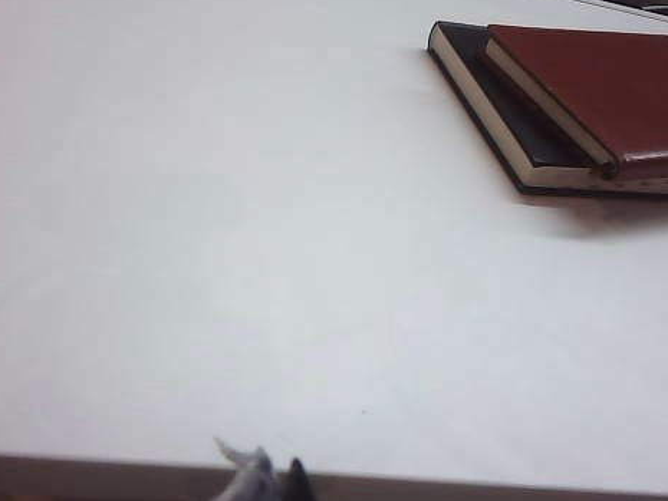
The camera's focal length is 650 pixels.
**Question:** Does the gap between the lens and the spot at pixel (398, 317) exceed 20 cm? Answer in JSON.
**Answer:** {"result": true}

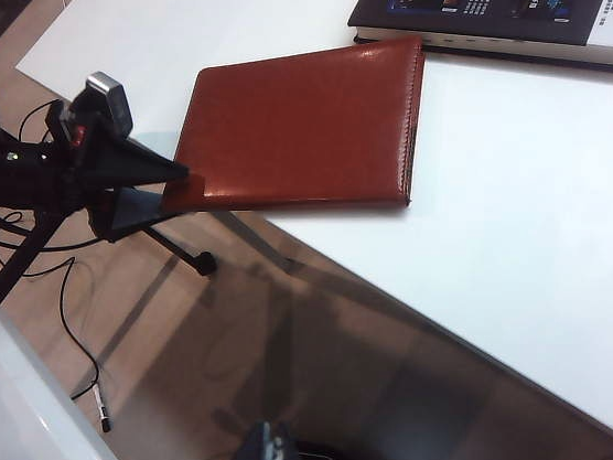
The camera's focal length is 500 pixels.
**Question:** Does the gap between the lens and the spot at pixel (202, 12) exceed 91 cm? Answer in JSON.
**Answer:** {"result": false}

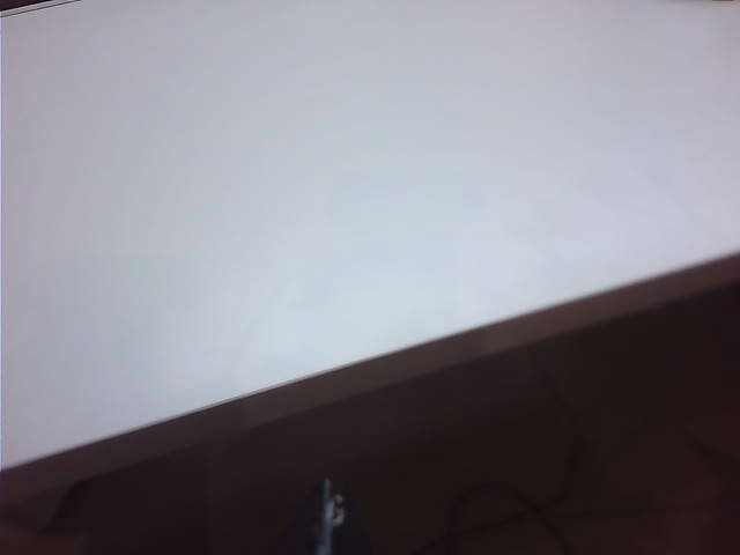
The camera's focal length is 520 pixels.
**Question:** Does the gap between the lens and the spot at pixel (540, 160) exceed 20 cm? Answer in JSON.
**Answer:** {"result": true}

